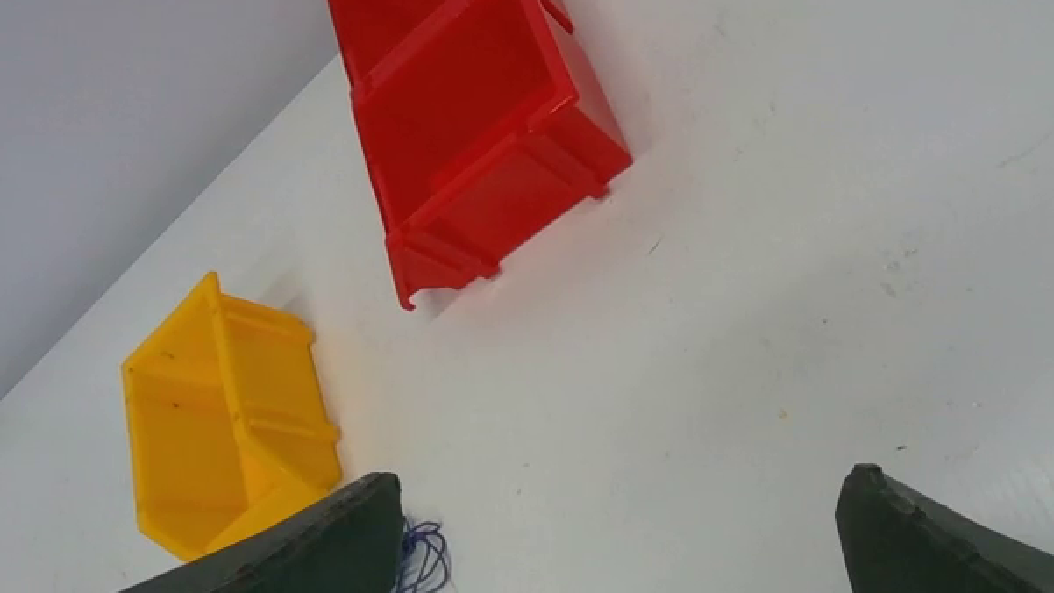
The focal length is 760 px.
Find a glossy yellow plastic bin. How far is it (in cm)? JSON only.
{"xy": [239, 393], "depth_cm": 47.7}
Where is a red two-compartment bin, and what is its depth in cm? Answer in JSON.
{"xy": [486, 85], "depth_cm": 48.0}
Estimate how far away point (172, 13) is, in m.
0.600
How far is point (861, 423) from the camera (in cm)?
34.6
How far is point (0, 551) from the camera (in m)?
0.786
